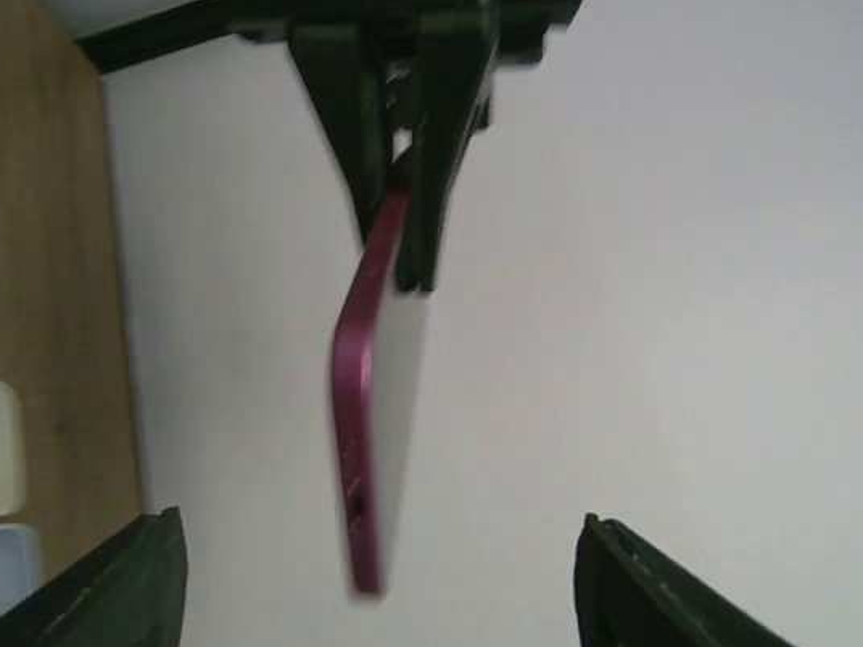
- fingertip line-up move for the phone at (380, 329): Left: 3 millimeters and up: 20 millimeters.
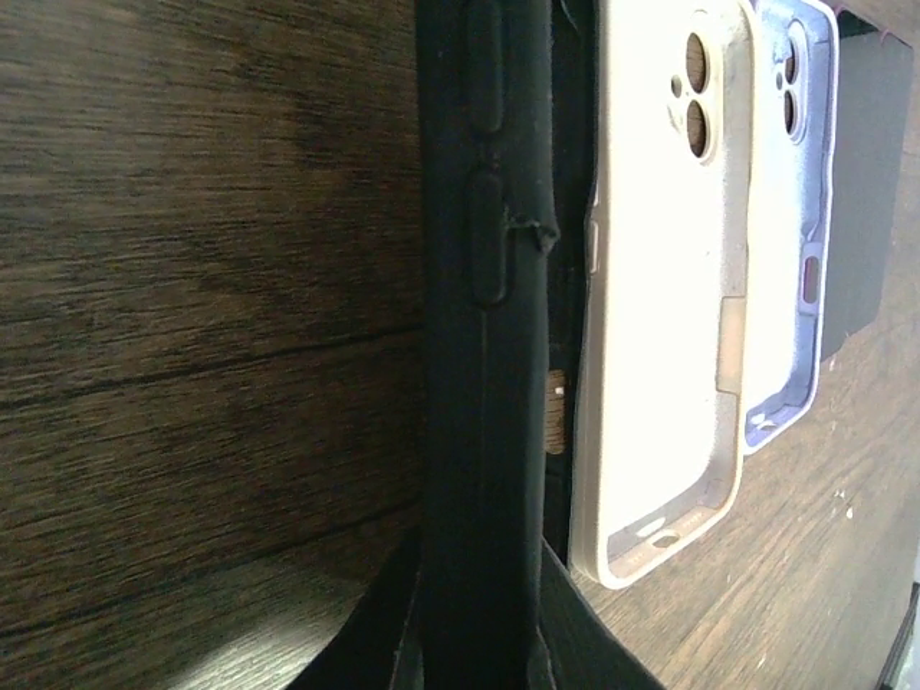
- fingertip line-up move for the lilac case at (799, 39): Right: 119 millimeters and up: 89 millimeters.
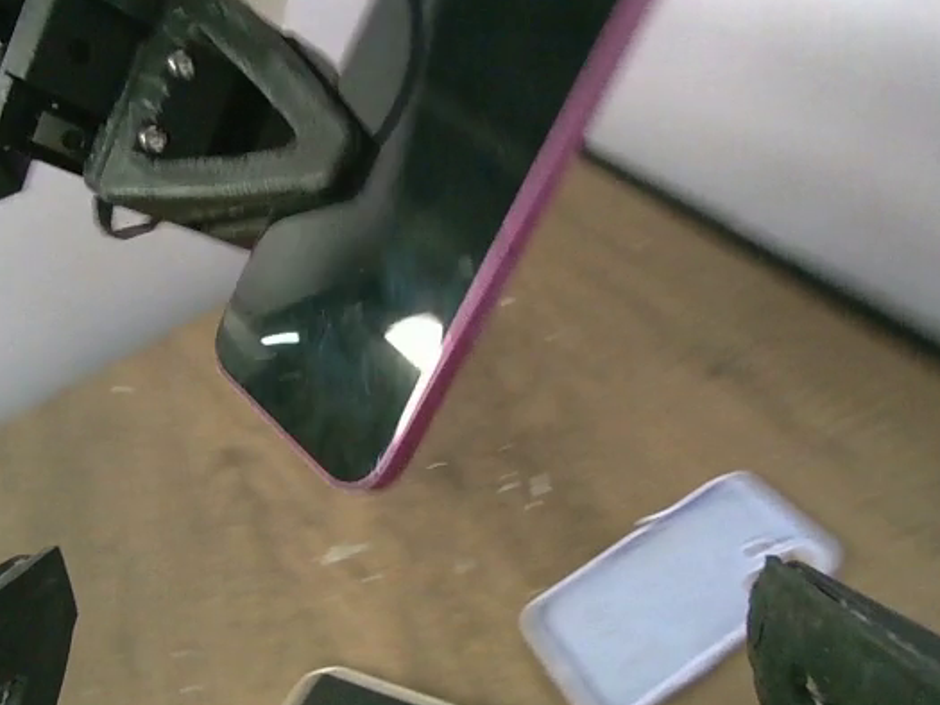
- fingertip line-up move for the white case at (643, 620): Right: 118 millimeters and down: 211 millimeters.
